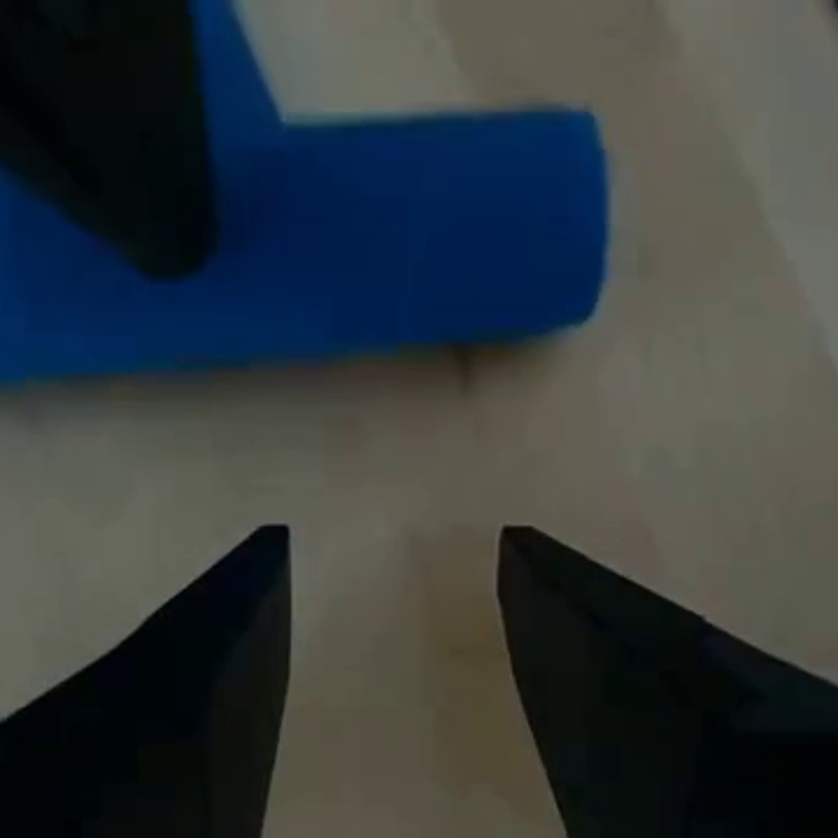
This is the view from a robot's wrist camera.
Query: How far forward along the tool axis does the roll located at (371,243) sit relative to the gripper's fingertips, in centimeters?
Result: 3.6
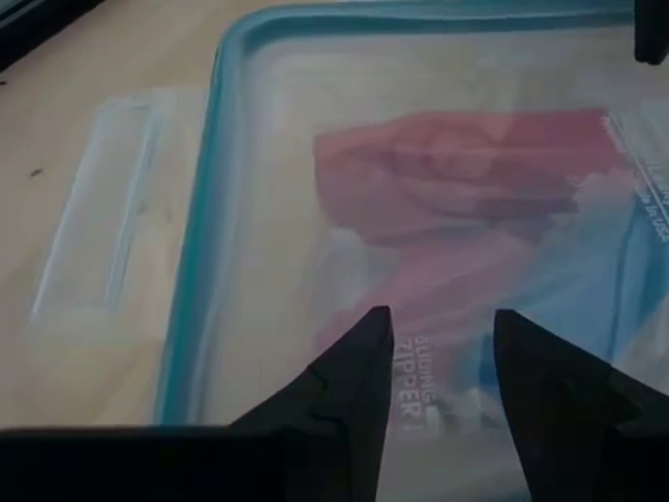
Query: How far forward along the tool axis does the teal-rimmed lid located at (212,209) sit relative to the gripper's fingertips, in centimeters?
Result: 9.2
